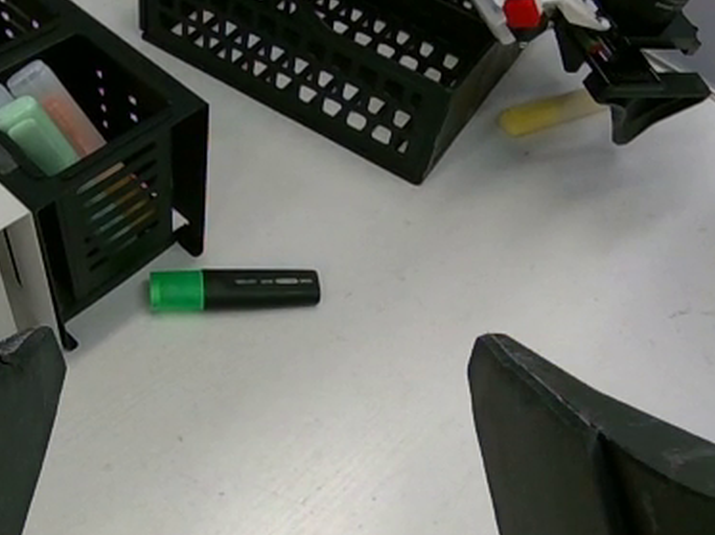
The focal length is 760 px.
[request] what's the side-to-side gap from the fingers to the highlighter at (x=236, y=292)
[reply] 2.7 cm left
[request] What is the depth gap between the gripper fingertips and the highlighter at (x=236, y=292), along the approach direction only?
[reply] 19.5 cm
